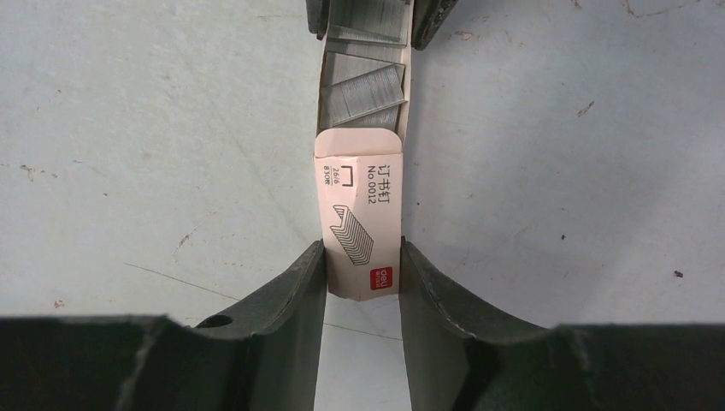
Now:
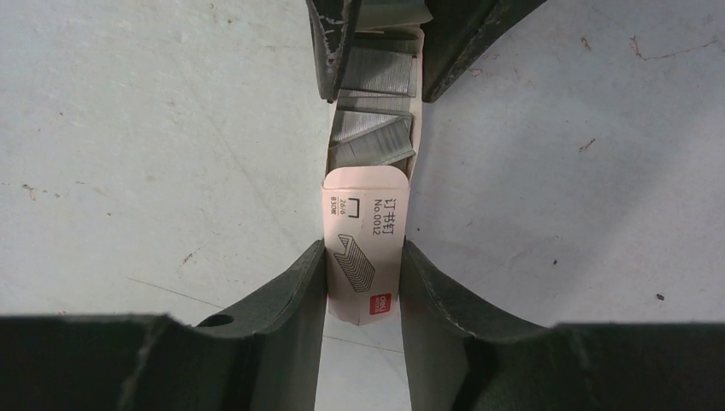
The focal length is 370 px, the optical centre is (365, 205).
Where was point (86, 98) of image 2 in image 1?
[84, 75]
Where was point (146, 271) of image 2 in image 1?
[143, 255]
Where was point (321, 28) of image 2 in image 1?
moved
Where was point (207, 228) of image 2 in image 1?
[203, 206]
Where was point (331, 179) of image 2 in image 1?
[322, 143]
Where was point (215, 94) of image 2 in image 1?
[208, 66]
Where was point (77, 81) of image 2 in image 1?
[75, 57]
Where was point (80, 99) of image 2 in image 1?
[78, 76]
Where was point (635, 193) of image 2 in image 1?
[641, 160]
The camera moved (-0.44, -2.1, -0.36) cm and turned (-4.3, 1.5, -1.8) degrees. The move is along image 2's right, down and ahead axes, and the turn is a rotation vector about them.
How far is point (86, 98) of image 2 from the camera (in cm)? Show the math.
Same point in image 1: (84, 75)
Lens distortion: small
Corrected for the turn = (84, 75) rotated by (4.3, -1.5, 1.8) degrees = (64, 30)
Disparity in y = 30 - 98 = -68 px
Pixels from centre = 30 - 205 = -175 px
Depth = (focal length * move down - pixels from centre * move ahead) / disparity = (370 * (-2.1) - (-175) * (-0.36)) / (-68) = (-777 - 63) / (-68) = -840 / (-68) = 12.4 cm
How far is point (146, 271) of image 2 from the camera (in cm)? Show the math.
Same point in image 1: (143, 255)
Lens distortion: small
Corrected for the turn = (143, 255) rotated by (4.3, -1.5, 1.8) degrees = (130, 220)
Disparity in y = 220 - 271 = -51 px
Pixels from centre = 220 - 205 = 15 px
Depth = (focal length * move down - pixels from centre * move ahead) / disparity = (370 * (-2.1) - 15 * (-0.36)) / (-51) = (-777 - (-5.4)) / (-51) = -771.6 / (-51) = 15.1 cm
